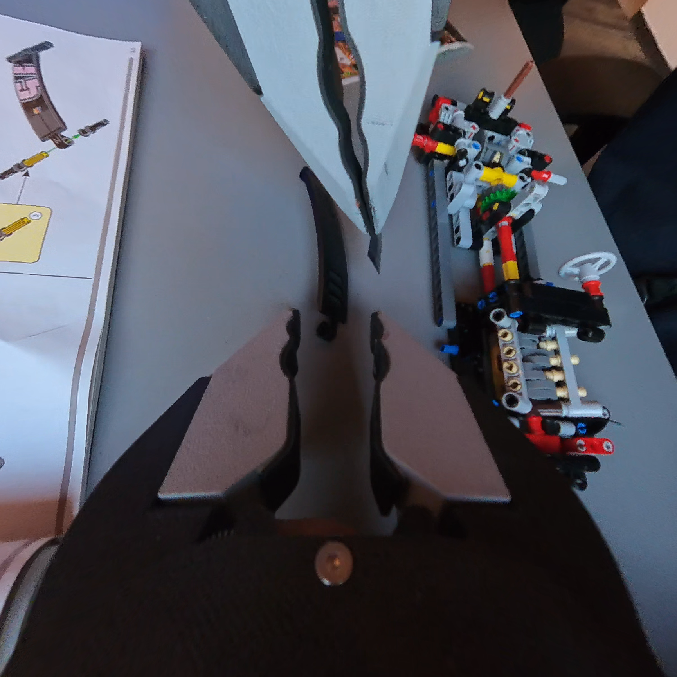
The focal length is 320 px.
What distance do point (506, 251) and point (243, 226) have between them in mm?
148

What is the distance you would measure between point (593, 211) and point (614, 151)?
51 millimetres

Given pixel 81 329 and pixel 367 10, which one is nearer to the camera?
pixel 367 10

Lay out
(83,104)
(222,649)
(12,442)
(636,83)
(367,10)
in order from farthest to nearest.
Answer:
(636,83)
(83,104)
(12,442)
(367,10)
(222,649)

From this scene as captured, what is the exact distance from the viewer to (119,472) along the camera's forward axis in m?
0.067

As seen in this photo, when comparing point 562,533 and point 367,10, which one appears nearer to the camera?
point 562,533

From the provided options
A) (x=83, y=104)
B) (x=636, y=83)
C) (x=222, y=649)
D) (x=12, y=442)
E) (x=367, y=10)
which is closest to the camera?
(x=222, y=649)

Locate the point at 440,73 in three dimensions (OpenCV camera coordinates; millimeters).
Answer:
(82, -214, 261)

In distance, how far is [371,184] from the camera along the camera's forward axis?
0.122 meters

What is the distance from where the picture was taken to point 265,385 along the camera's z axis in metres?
0.090

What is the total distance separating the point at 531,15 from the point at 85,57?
1.088 meters

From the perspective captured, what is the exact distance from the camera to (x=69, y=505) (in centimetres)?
11.2

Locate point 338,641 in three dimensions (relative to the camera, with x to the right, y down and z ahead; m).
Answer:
(0.000, 0.041, 0.041)

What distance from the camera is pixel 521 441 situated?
0.242ft

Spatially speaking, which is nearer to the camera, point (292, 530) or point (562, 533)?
point (562, 533)

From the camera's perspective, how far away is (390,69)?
3.85 inches

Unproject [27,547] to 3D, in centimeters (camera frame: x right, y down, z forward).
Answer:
(-9.2, 6.2, 9.2)

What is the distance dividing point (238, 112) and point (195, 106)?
0.024 meters

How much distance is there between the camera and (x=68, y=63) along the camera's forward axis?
0.171 m

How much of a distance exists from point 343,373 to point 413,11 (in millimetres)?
130

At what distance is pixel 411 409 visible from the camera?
82mm

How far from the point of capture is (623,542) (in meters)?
0.168
